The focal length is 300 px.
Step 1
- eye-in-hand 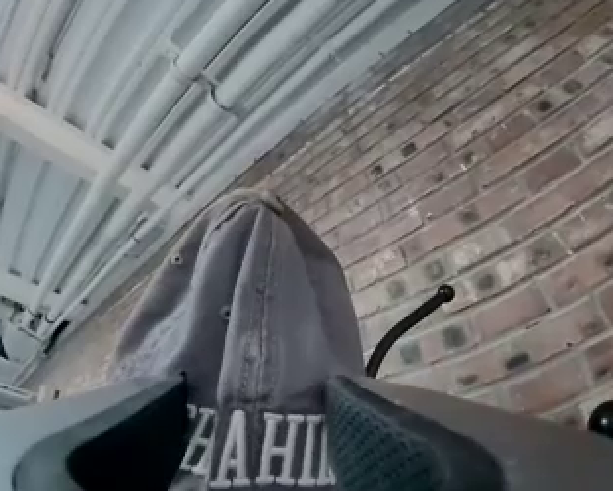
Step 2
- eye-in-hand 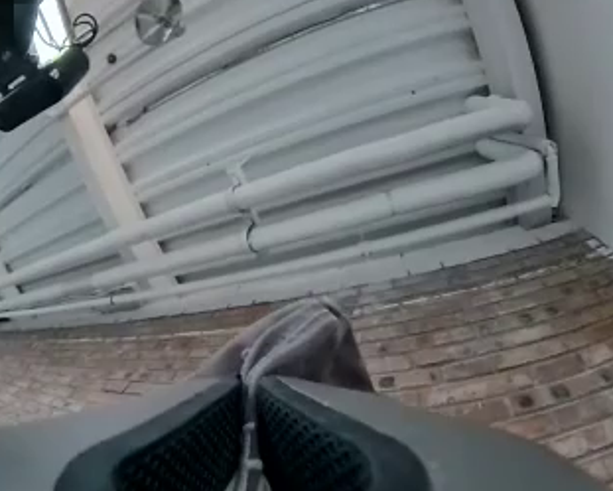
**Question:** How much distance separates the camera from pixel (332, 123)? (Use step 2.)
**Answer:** Estimated at 48.5 inches.

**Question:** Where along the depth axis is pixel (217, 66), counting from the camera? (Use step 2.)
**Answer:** Around 45.4 inches.

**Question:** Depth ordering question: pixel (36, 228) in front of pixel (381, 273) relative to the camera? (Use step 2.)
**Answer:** No.

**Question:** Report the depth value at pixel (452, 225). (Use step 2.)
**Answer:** 38.3 inches from the camera.

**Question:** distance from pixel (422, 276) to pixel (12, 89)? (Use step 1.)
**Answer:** Around 74.1 inches, point to point.

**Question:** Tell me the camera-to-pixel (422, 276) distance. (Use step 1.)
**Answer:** Depth: 21.3 inches.

